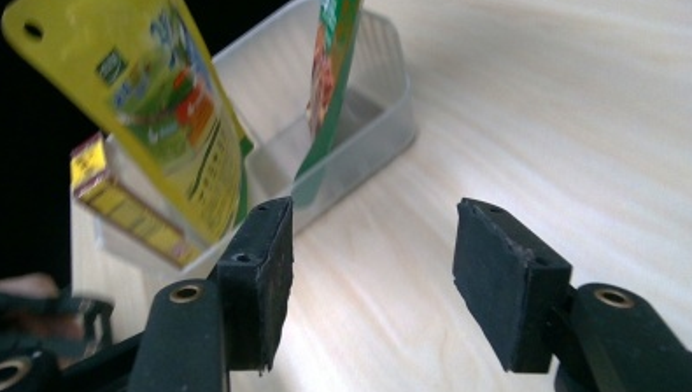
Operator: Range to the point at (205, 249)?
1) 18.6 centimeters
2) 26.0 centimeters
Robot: 2) 26.0 centimeters
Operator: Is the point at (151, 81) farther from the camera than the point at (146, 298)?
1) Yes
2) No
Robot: 2) No
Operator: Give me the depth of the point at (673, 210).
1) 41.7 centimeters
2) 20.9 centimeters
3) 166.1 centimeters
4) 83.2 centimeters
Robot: 2) 20.9 centimeters
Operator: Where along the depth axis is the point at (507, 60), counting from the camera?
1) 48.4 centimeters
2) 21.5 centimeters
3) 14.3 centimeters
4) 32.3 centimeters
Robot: 4) 32.3 centimeters
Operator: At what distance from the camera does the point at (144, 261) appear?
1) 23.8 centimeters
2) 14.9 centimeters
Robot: 1) 23.8 centimeters
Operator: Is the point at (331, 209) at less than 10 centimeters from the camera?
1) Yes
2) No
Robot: 2) No
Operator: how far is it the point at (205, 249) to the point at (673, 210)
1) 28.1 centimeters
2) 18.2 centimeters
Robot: 1) 28.1 centimeters
